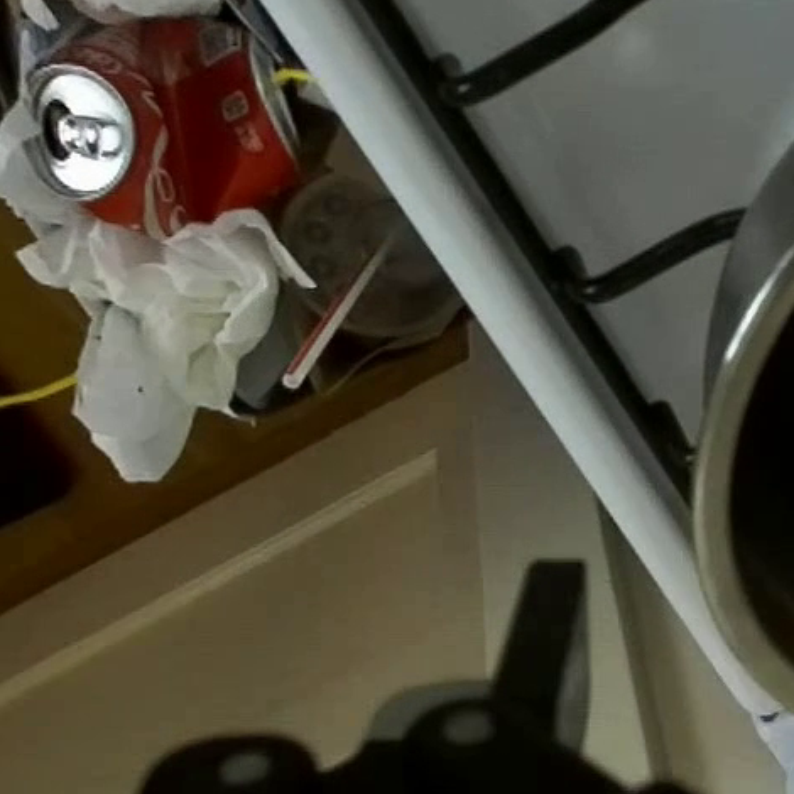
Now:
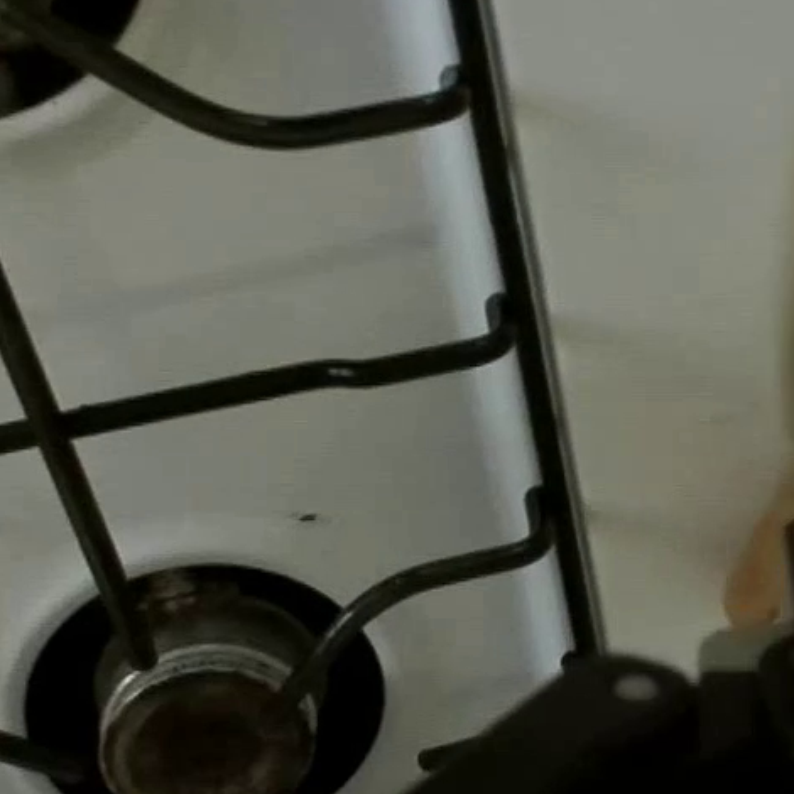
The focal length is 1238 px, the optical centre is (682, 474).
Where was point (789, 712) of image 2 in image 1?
on the gripper
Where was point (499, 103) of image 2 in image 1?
out of view
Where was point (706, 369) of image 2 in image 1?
out of view
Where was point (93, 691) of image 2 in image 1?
out of view
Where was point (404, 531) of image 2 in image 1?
out of view
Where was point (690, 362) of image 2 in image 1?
out of view
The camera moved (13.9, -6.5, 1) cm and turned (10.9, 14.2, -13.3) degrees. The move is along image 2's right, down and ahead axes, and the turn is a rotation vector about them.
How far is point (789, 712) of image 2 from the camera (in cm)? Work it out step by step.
Same point in image 1: it moves with the camera, so can't triangulate
Depth by eye ~ 11.7 cm
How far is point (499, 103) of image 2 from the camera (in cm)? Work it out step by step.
Same point in image 1: out of view, so can't triangulate
Depth by eye ~ 29.7 cm
